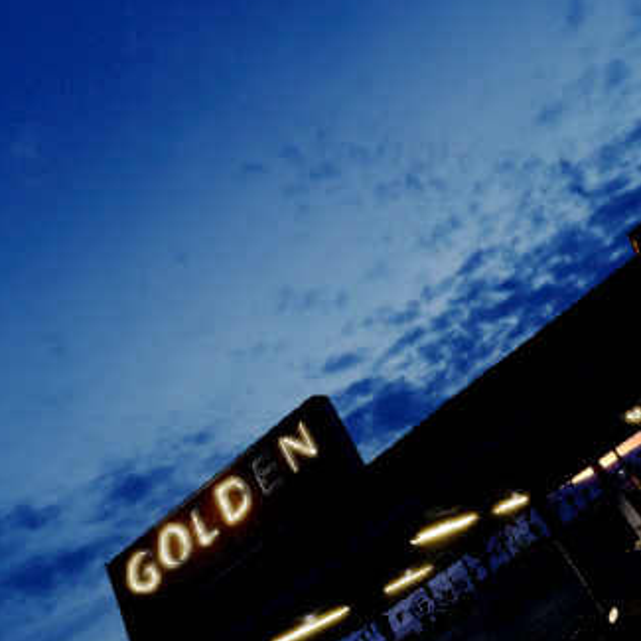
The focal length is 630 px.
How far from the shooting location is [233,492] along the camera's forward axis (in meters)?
11.7

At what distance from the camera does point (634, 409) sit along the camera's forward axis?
13.7 metres

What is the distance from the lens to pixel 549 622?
90.7 feet

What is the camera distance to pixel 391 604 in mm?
21570

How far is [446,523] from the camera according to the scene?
12.1m

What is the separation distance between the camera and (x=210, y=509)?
39.2 ft
